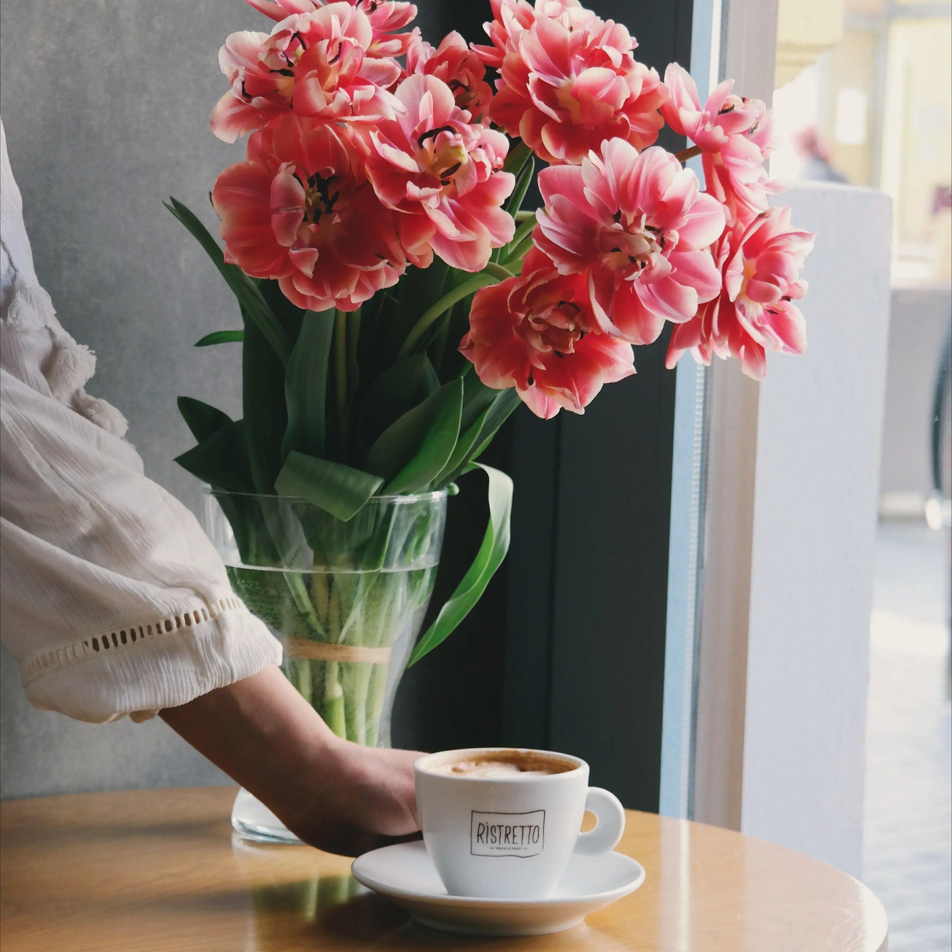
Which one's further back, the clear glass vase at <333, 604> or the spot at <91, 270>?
The spot at <91, 270>.

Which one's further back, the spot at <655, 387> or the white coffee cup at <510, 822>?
The spot at <655, 387>.

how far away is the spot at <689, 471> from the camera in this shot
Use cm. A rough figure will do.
154 cm.

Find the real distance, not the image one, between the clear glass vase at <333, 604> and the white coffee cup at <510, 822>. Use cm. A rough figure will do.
21 cm.

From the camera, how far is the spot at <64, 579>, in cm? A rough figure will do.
109 cm.

